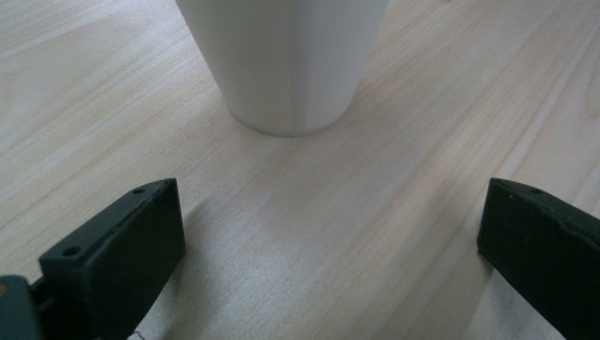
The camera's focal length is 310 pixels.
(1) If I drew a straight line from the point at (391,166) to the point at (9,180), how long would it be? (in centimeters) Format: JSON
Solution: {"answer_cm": 13.6}
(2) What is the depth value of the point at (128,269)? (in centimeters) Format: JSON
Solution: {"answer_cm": 6.4}
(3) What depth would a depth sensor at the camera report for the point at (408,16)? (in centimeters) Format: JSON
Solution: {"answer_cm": 14.7}
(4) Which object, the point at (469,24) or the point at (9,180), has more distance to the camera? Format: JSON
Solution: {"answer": "point at (469,24)"}
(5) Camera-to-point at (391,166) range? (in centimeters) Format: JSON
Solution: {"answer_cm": 10.9}
